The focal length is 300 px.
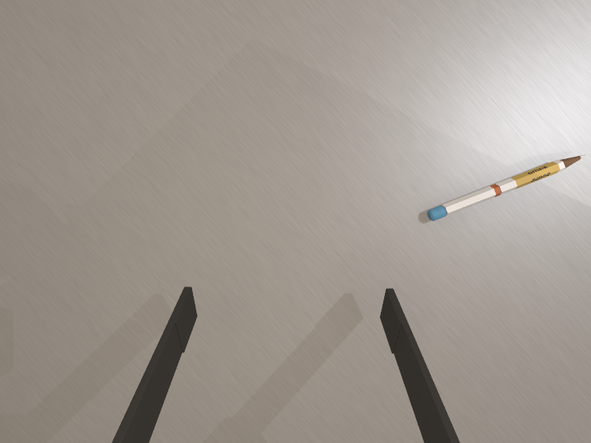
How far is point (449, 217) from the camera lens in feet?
0.58

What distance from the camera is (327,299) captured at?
18.5 cm

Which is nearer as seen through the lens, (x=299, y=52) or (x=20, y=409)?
(x=299, y=52)

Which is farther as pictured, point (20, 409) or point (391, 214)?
point (20, 409)

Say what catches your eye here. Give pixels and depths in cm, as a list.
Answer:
- pencil (501, 188): 16.8 cm

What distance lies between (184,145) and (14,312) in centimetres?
16.1

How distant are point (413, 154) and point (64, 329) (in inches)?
9.84

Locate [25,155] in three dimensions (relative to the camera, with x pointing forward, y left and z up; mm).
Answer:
(193, 174, 43)

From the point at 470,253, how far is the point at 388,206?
5.6 cm

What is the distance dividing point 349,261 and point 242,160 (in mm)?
90

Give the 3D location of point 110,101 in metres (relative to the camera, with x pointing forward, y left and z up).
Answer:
(0.187, 0.116, 0.076)

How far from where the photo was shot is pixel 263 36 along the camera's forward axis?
0.18 meters

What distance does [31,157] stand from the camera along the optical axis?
0.633 feet

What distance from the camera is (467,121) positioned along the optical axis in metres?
0.17

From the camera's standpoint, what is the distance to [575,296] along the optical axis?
0.17 metres

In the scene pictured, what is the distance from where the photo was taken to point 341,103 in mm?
178

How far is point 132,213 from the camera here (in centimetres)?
19.0
